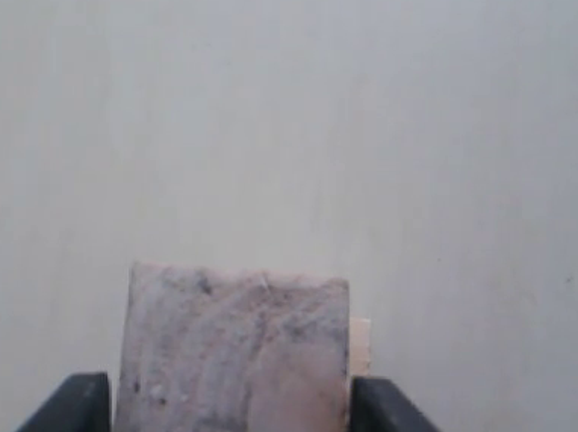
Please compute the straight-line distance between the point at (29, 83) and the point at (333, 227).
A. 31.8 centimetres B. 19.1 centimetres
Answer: B
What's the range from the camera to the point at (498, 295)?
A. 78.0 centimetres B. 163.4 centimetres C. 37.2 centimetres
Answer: C
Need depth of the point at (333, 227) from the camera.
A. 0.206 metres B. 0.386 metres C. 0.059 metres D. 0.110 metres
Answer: B
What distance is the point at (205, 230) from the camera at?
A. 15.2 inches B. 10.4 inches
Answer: A
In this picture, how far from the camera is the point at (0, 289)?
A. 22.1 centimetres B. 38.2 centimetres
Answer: B
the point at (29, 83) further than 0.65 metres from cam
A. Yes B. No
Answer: B
